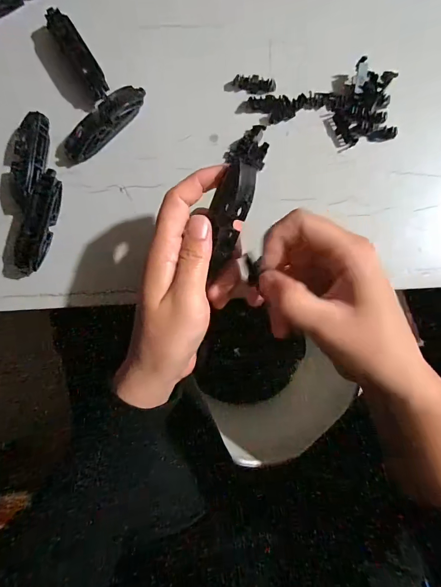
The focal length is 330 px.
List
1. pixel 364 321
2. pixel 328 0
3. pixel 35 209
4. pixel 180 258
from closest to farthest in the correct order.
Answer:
1. pixel 364 321
2. pixel 180 258
3. pixel 35 209
4. pixel 328 0

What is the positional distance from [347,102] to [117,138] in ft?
0.63

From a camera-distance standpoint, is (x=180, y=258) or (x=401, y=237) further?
(x=401, y=237)

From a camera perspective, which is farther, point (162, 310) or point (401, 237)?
point (401, 237)

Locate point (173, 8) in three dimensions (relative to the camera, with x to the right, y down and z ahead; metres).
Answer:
(-0.040, -0.242, 0.282)

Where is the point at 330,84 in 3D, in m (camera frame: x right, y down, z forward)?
(0.093, -0.176, 0.281)

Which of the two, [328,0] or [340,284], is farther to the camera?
[328,0]

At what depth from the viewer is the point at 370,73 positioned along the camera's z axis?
269mm

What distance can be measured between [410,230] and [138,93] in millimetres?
252

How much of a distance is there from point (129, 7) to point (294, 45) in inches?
5.55

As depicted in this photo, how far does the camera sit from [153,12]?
0.917ft

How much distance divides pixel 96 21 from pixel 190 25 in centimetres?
7.7

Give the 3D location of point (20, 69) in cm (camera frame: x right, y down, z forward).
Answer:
(-18.6, -20.9, 30.9)

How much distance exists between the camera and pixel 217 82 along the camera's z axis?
0.28m

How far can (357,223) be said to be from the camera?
0.28 metres

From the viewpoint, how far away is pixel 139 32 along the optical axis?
0.28 m

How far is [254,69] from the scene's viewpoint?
0.28 m

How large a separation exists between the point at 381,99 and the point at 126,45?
21.3 centimetres

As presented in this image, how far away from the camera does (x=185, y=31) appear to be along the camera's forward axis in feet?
0.92

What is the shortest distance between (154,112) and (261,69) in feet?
0.32

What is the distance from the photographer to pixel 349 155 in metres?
0.28

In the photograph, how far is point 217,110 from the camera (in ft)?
0.92

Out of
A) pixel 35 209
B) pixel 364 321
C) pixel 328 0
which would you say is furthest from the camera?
pixel 328 0
